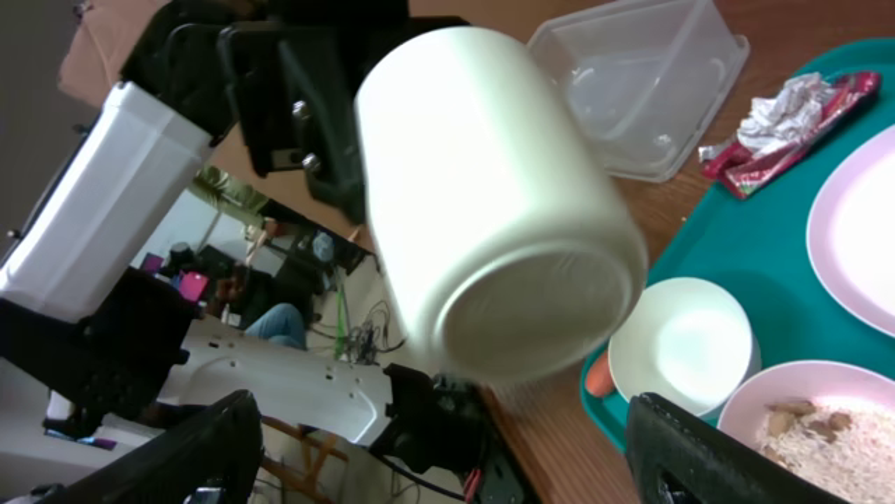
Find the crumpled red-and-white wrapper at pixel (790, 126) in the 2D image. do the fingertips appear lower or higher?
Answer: Lower
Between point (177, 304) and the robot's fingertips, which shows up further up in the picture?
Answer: Point (177, 304)
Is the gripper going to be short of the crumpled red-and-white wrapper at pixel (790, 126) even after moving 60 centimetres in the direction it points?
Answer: No
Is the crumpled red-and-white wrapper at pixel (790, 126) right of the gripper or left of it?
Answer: Right
